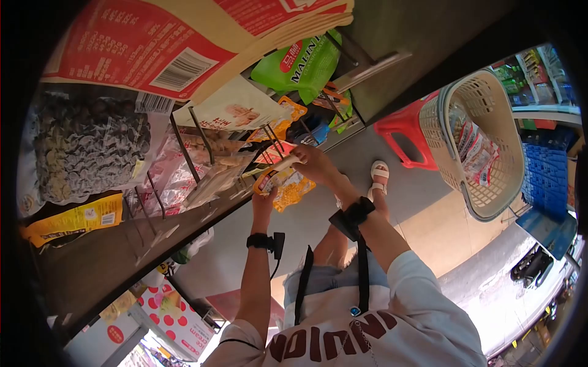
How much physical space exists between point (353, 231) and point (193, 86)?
1.085ft

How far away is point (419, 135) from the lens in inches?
22.22

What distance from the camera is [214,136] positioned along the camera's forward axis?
15.11 inches

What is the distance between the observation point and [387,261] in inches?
11.98

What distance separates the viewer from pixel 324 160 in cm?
35.6

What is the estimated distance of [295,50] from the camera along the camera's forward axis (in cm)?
17.3

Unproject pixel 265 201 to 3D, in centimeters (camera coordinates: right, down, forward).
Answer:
(-10.0, 2.5, 47.9)

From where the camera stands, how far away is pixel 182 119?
23.9 cm

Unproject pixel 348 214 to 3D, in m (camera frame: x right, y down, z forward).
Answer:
(0.080, 0.039, 0.329)

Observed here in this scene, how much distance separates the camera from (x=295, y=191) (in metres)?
0.59

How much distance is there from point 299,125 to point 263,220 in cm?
42.9

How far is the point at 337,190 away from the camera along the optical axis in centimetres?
32.9

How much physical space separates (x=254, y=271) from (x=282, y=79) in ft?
1.22

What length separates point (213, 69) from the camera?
0.268ft

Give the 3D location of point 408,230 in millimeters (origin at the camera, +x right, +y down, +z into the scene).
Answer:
(781, 286, 1242)
